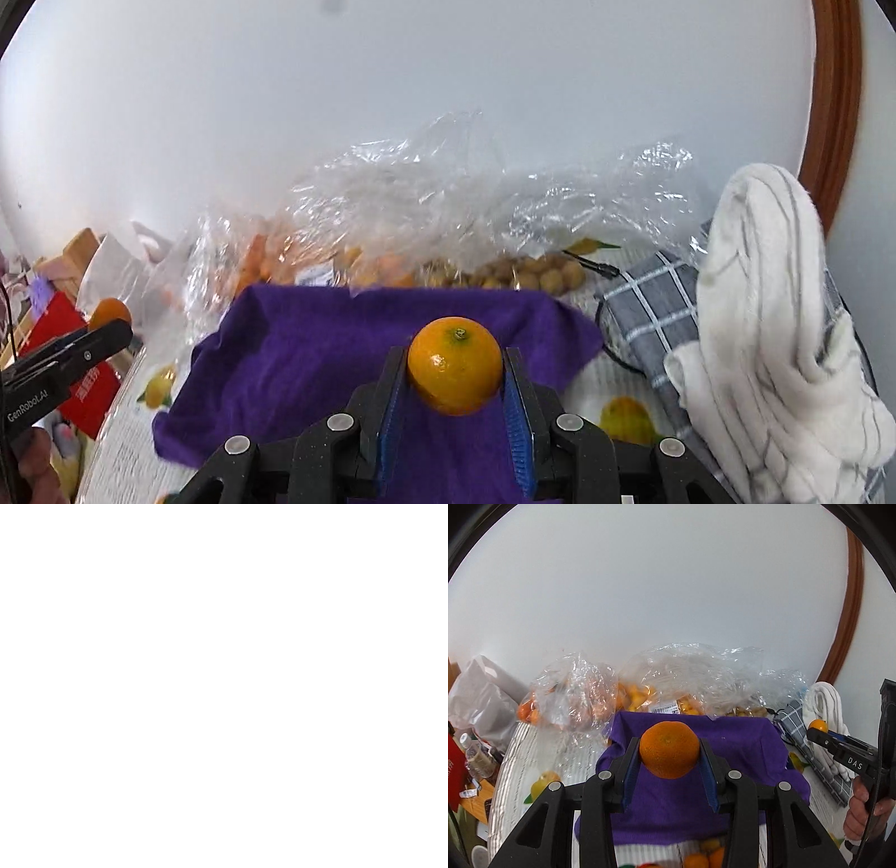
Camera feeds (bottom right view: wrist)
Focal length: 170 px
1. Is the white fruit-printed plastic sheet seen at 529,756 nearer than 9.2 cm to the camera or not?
no
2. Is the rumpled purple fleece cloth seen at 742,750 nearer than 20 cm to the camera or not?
no
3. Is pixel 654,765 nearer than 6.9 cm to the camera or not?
no
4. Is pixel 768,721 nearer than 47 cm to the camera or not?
yes
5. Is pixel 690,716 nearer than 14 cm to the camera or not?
no
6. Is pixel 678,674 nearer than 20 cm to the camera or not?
no
